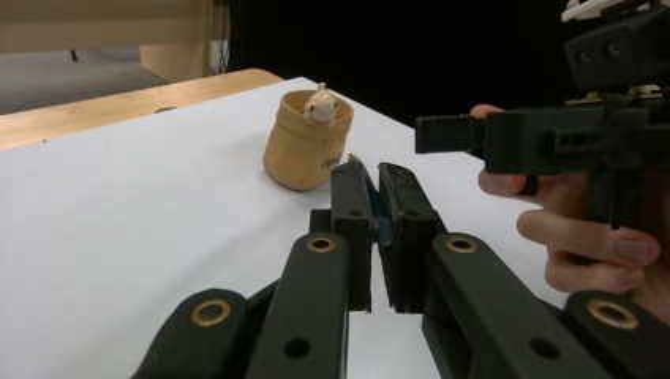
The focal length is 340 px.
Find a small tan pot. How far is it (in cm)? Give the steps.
Location: (307, 142)
Edges: (271, 129), (342, 152)
Size in pixels = √((342 − 271)² + (152 − 129)²) = 75 px
Real size ≈ 7.2 cm
Distance = focal length × real size / size in pixels = 340 × 7.2 / 75 = 32.6 cm
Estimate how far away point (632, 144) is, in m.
0.138
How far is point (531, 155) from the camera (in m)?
0.140
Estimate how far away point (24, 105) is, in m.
1.541
